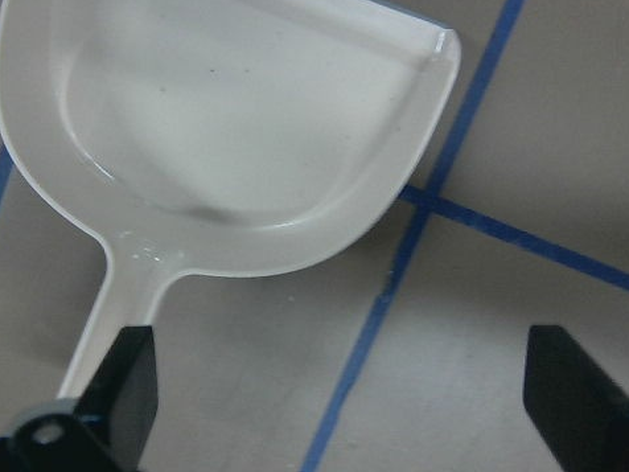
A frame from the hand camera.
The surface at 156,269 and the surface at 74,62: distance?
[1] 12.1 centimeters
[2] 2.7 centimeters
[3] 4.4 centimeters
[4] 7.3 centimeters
[1]

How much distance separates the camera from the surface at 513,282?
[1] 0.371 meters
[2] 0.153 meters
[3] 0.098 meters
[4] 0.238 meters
[1]

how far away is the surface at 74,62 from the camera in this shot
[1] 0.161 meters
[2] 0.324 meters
[2]

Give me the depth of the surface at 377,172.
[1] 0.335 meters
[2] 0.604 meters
[1]

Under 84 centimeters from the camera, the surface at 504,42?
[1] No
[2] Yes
[2]

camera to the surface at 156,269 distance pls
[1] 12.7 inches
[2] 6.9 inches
[1]

